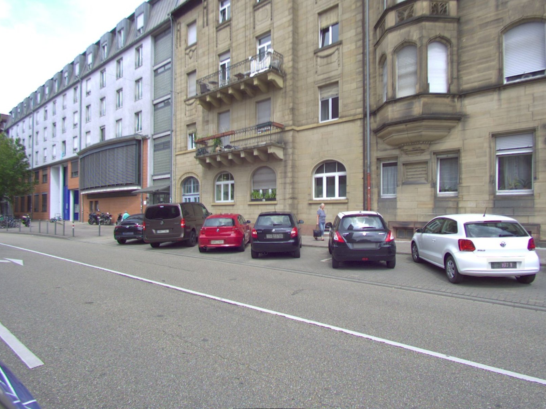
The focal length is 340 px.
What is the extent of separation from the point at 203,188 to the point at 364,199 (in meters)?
11.0

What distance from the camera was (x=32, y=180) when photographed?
49.0 metres

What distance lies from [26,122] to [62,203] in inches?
773

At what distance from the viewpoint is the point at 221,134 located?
2135cm

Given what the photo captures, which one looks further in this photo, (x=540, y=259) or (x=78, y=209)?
(x=78, y=209)

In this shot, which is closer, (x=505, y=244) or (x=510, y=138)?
(x=505, y=244)

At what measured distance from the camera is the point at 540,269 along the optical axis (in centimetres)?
675

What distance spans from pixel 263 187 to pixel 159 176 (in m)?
11.8

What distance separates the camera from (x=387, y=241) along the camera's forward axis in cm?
872

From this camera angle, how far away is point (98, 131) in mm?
34251

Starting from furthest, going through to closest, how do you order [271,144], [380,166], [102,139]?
[102,139] → [271,144] → [380,166]

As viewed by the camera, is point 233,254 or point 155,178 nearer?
point 233,254

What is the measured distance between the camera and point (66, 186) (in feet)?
144

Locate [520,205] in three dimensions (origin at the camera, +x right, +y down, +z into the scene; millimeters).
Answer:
(8267, 32, 11386)

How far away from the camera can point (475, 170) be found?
12.3m

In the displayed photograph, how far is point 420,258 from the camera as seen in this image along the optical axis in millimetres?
9782

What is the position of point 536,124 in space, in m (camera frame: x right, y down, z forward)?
(8.61, -2.53, 11.15)

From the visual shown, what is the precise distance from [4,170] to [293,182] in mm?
40542

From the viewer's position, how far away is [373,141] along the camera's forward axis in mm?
14834

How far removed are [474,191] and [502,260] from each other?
6.29 metres

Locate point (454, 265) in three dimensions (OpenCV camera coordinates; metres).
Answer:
(3.96, 1.30, 7.46)

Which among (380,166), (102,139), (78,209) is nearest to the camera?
(380,166)

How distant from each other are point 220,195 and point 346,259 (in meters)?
14.2
